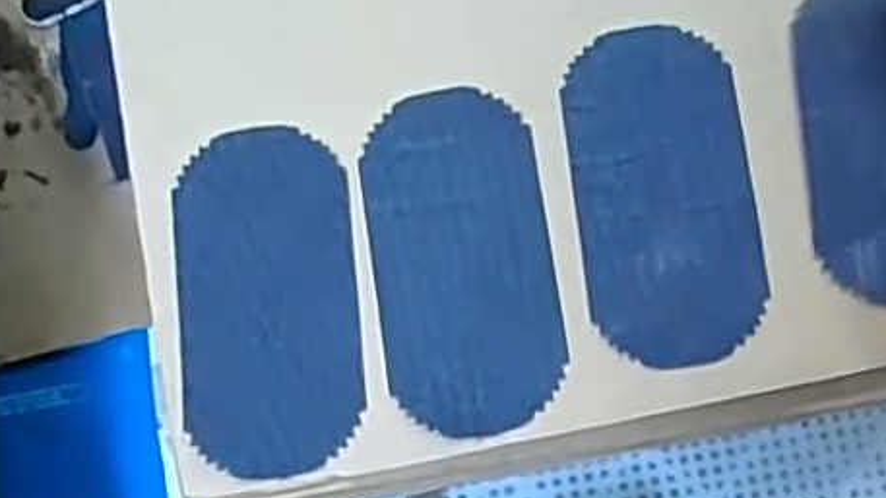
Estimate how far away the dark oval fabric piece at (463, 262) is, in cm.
41.6
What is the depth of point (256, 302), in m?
0.41
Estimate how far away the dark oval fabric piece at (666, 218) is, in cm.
41.7
